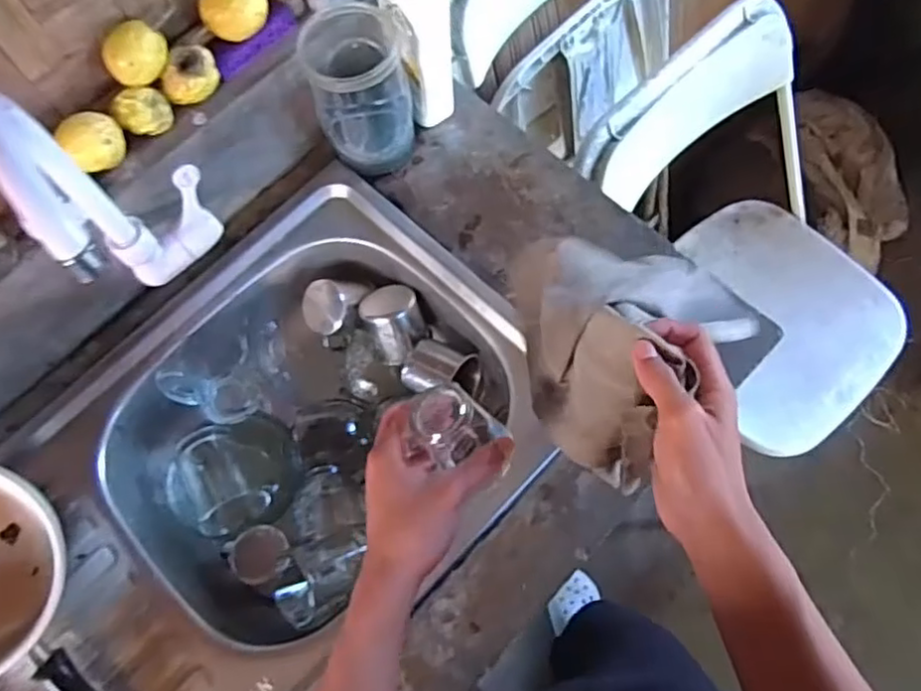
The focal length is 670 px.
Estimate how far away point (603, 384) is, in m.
0.457
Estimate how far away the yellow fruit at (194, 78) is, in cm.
64.2
